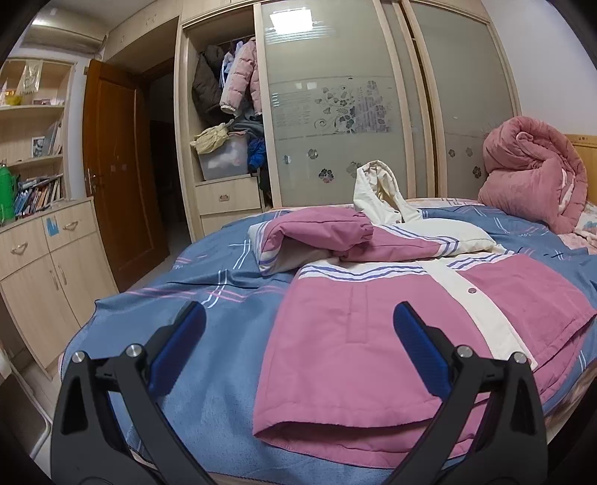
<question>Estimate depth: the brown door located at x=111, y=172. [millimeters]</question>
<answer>Maybe 1355 millimeters.</answer>
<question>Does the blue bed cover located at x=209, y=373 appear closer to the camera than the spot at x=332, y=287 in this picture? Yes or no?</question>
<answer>yes</answer>
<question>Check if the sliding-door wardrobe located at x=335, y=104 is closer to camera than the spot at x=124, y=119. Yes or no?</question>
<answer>yes</answer>
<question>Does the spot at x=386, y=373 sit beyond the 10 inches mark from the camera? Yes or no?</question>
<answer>no</answer>
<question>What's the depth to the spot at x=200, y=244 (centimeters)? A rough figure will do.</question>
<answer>Around 72 centimeters.</answer>
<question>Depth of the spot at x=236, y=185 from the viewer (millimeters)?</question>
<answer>Roughly 1342 millimeters from the viewpoint.</answer>
